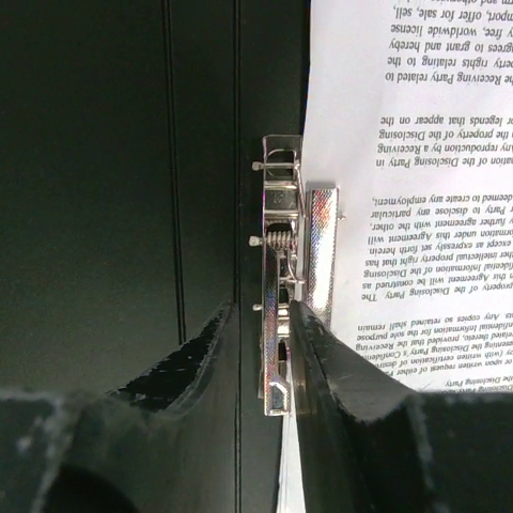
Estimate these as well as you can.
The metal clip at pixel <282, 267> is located 1.7 cm from the end effector's fingertips.
